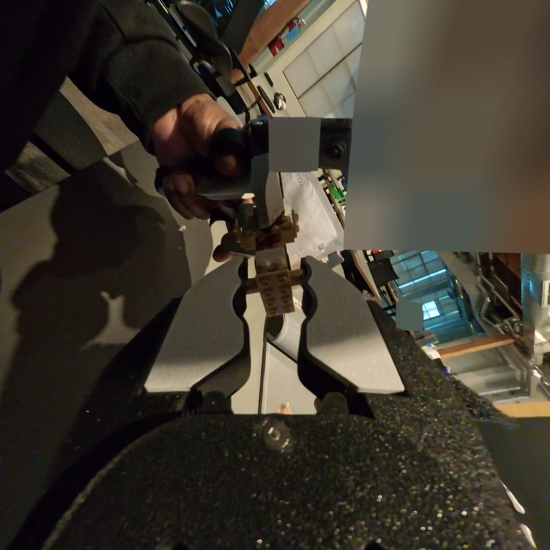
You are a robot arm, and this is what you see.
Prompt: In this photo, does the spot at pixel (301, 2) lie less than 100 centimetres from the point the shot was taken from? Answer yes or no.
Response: No.

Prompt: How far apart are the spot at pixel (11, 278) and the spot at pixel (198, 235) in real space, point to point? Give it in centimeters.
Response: 18.0 centimetres.

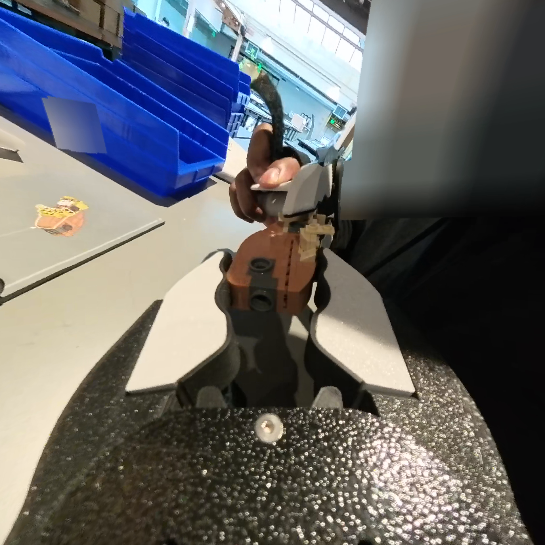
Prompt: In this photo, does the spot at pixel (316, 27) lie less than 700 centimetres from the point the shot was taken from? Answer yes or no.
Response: Yes.

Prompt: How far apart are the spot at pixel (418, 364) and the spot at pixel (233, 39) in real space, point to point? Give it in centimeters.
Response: 692.2 centimetres.

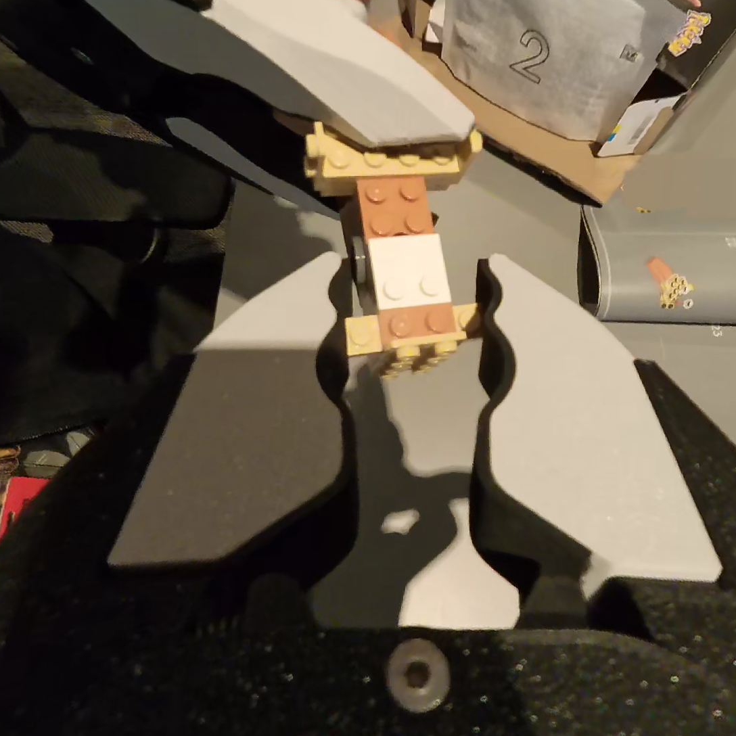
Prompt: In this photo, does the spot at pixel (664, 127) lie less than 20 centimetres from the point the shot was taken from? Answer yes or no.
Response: No.

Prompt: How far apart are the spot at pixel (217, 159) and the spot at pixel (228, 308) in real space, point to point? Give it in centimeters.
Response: 21.2 centimetres.

